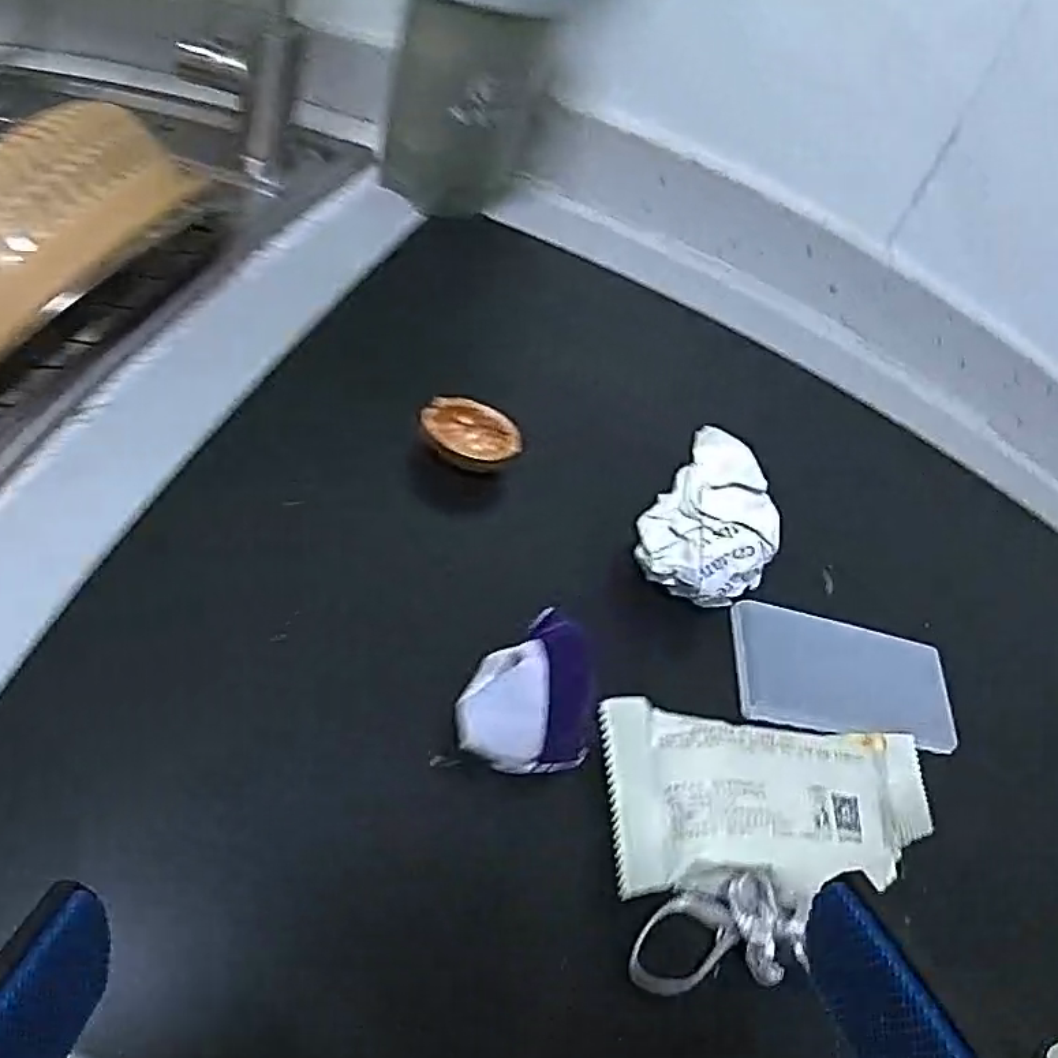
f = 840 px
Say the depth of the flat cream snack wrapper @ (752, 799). That's 24.4 centimetres.
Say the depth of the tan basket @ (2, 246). That's 26.2 centimetres.
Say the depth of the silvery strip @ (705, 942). That's 24.5 centimetres.
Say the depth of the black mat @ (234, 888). That's 22.4 centimetres.
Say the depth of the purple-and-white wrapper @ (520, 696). That's 24.4 centimetres.
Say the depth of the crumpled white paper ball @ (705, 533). That's 28.5 centimetres.
